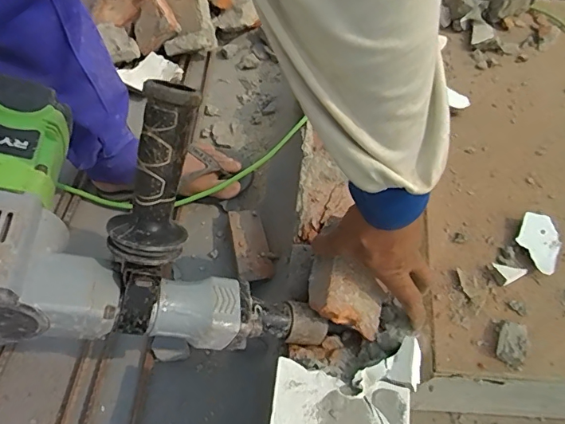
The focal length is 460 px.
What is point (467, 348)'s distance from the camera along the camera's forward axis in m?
0.726

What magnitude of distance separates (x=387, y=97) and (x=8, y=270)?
0.292 metres

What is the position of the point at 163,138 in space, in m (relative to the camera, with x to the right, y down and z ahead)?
(-0.089, -0.055, 0.342)

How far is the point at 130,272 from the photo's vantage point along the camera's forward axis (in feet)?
1.214

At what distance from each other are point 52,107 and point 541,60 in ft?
3.388

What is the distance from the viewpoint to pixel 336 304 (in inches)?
17.11

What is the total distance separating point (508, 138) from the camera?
37.07 inches

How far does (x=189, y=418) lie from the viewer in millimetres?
580

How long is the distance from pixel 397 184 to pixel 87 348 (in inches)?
19.52

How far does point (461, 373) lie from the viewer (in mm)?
716

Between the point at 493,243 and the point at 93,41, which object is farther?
the point at 493,243

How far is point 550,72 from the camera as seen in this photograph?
1.023 metres

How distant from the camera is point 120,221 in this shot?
1.215 feet

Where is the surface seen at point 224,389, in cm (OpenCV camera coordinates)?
(-7.5, 22.9, 59.1)

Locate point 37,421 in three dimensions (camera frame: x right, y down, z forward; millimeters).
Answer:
(-312, 267, 581)

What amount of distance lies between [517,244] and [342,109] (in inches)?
25.47

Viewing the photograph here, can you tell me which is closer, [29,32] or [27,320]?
[27,320]

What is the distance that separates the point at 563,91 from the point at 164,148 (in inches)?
38.47

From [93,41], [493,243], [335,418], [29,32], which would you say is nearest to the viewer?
[335,418]

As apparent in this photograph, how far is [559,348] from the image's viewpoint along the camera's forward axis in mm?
730

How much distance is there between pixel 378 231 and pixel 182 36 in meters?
0.631

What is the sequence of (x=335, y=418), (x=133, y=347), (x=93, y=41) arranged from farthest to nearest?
(x=133, y=347), (x=93, y=41), (x=335, y=418)

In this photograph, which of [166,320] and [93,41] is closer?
[166,320]
